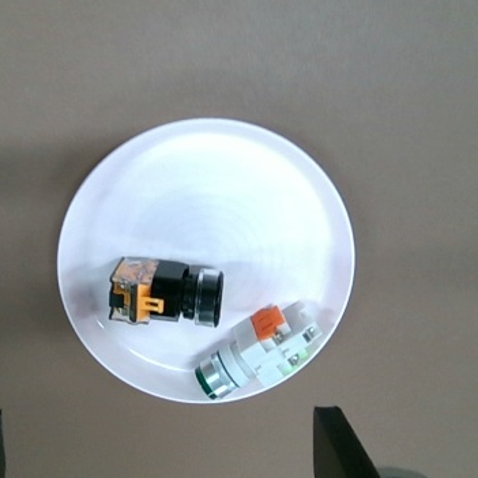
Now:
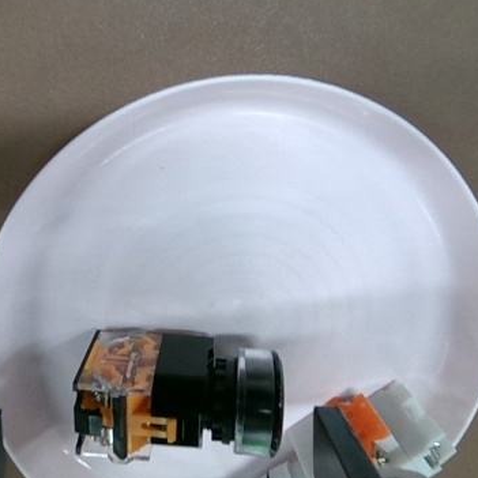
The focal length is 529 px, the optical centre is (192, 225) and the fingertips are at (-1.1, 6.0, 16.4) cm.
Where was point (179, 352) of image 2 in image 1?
[167, 267]
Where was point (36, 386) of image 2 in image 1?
[86, 288]
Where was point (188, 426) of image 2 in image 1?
[170, 305]
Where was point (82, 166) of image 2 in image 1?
[120, 163]
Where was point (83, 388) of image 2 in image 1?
[115, 280]
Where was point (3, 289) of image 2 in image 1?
[72, 231]
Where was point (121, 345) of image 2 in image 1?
[136, 264]
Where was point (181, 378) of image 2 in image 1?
[167, 279]
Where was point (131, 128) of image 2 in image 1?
[148, 143]
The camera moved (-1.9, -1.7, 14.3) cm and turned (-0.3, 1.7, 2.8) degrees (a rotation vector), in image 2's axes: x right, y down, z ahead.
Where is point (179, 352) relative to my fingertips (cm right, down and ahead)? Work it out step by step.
Match in image 1: (167, 267)
Lens distortion: small
Without the rotation = (167, 267) rotated by (0.3, -1.7, -2.8) degrees = (153, 266)
Disparity in y = 266 - 352 = -86 px
Pixels from centre = 266 - 225 = 41 px
Depth = (focal length * move down - pixels from centre * move ahead) / disparity = (529 * (-1.7) - 41 * 14.3) / (-86) = (-899.3 - 586.3) / (-86) = -1485.6 / (-86) = 17.3 cm
Right of the camera = (x - centre x) * depth / focal length = (179 - 192) * 17.3 / 529 = -0.4 cm
Down from the camera = (y - centre y) * depth / focal length = (352 - 225) * 17.3 / 529 = 4.2 cm
Offset = (right, down, depth) - fingertips = (-0.4, 4.2, 17.3) - (-1.1, 6.0, 16.4) = (0.7, -1.8, 0.9) cm
Would the fingertips close on that exact spot? maybe
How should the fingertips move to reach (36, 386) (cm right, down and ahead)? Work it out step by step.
Match in image 1: (86, 288)
Lens distortion: small
Without the rotation = (86, 288) rotated by (0.3, -1.7, -2.8) degrees = (73, 291)
Disparity in y = 291 - 386 = -95 px
Pixels from centre = 291 - 225 = 66 px
Depth = (focal length * move down - pixels from centre * move ahead) / disparity = (529 * (-1.7) - 66 * 14.3) / (-95) = (-899.3 - 943.8) / (-95) = -1843.1 / (-95) = 19.4 cm
Right of the camera = (x - centre x) * depth / focal length = (36 - 192) * 19.4 / 529 = -5.7 cm
Down from the camera = (y - centre y) * depth / focal length = (386 - 225) * 19.4 / 529 = 5.9 cm
Offset = (right, down, depth) - fingertips = (-5.7, 5.9, 19.4) - (-1.1, 6.0, 16.4) = (-4.6, -0.1, 3.0) cm
Would the fingertips close on that exact spot? no
